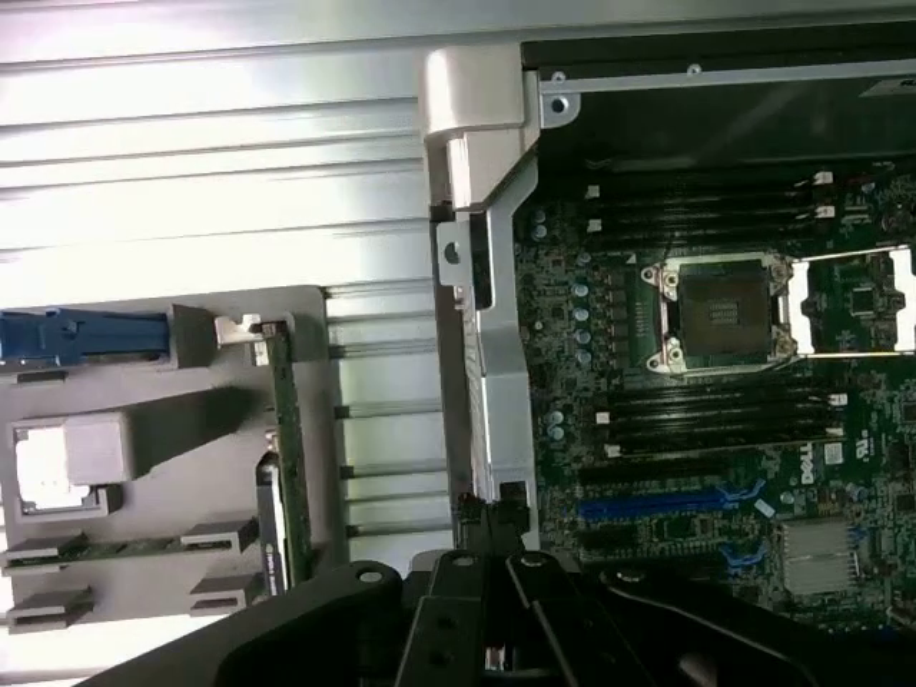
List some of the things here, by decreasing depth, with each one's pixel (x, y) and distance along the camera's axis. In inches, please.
- gray foam tray: [215, 481], 14.6 in
- blue plastic part: [736, 561], 14.2 in
- green motherboard: [722, 364], 14.1 in
- blue plastic part: [717, 498], 14.0 in
- open computer chassis: [676, 286], 13.9 in
- blue plastic part: [55, 337], 8.9 in

